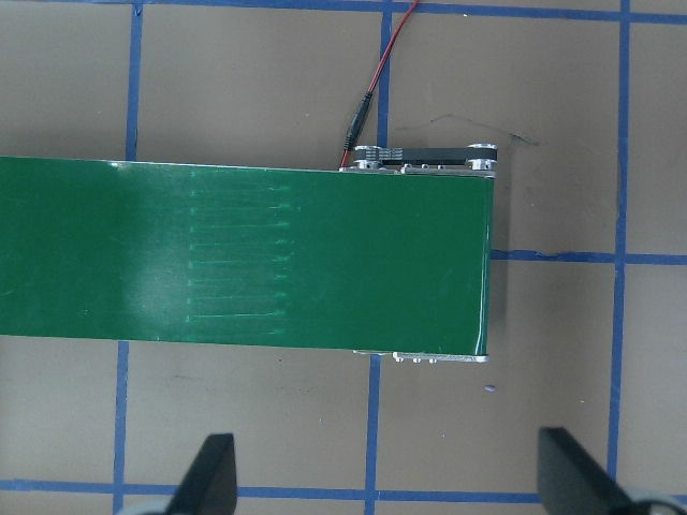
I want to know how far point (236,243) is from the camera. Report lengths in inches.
16.2

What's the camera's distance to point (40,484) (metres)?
0.477

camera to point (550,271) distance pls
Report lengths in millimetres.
485

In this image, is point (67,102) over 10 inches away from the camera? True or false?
True.

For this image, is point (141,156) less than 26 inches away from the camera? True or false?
True.

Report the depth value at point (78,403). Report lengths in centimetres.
47.7

